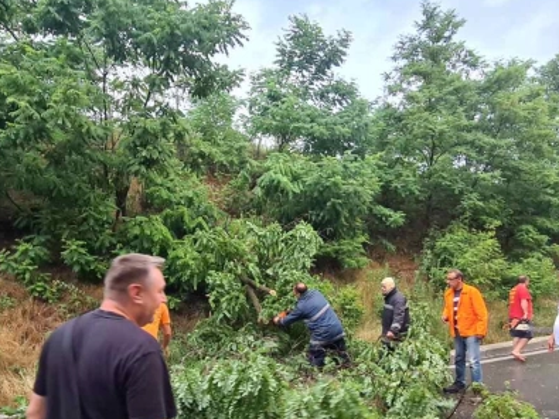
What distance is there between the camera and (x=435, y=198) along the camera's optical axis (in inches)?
578

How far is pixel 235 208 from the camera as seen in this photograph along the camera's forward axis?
37.9 ft

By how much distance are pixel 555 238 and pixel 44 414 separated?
62.7ft

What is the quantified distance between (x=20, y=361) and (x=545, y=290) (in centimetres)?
1344

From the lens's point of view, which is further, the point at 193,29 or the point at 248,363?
the point at 193,29

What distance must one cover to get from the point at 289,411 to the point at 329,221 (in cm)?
876

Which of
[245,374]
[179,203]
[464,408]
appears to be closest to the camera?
[245,374]

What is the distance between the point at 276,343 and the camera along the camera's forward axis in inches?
278

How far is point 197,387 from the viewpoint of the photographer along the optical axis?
3.30m

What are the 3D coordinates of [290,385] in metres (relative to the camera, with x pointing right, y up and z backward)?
(0.09, -1.39, -3.66)

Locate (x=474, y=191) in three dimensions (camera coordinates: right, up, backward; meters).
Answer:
(5.71, 0.45, -14.33)

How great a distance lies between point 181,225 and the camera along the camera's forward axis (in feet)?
30.1

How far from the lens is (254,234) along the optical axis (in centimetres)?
869

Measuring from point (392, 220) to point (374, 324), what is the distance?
3894 mm

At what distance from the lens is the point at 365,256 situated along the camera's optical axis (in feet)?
41.6

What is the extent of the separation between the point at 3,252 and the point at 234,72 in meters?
5.26

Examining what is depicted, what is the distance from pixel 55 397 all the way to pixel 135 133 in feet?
24.0

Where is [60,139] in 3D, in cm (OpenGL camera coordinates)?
(-349, 107, -798)

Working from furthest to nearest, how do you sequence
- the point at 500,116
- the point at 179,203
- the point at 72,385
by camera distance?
the point at 500,116 → the point at 179,203 → the point at 72,385

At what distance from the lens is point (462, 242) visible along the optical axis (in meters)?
13.6

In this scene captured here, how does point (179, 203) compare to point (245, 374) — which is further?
point (179, 203)

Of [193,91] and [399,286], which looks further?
[399,286]

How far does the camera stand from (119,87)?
920 centimetres
